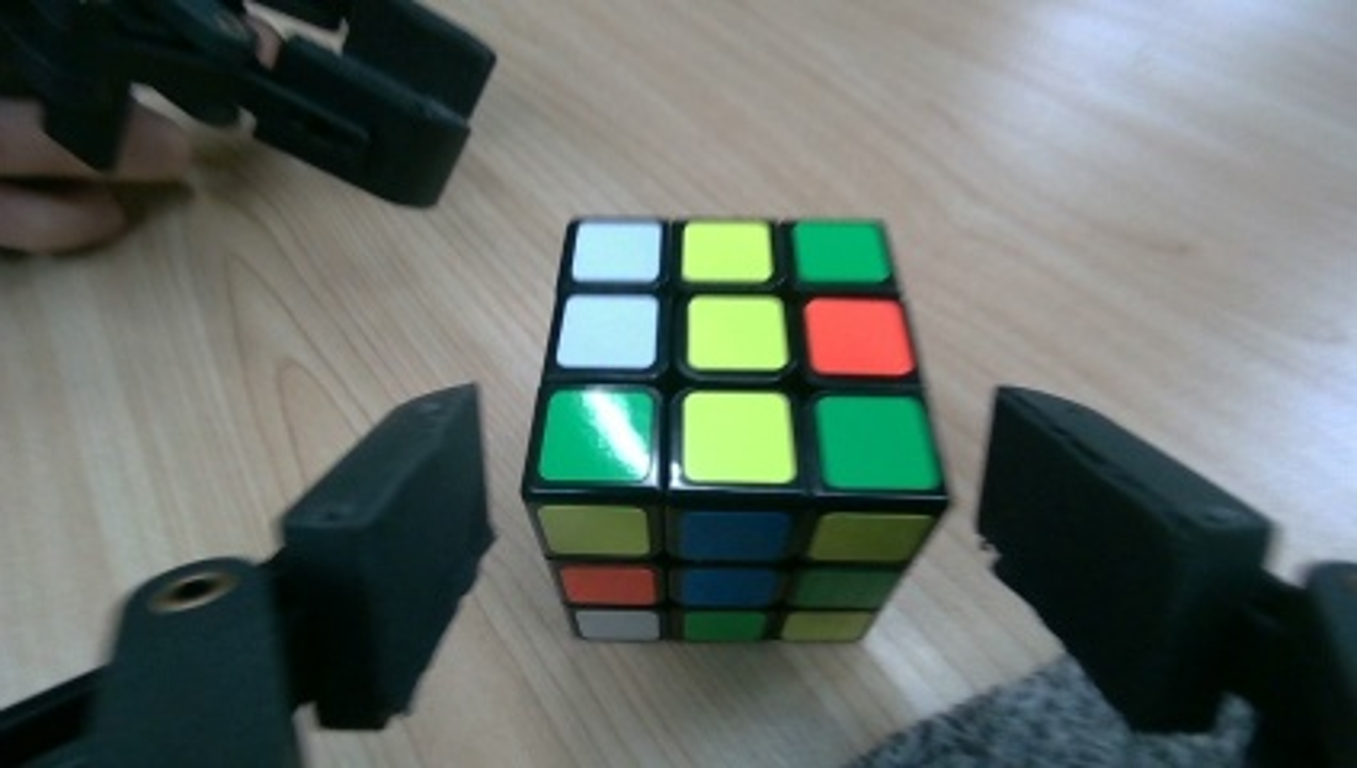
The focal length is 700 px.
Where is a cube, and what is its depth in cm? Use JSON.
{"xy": [737, 424], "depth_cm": 9.3}
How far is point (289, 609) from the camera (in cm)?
6.3
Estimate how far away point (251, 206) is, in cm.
21.4
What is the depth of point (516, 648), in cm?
13.1
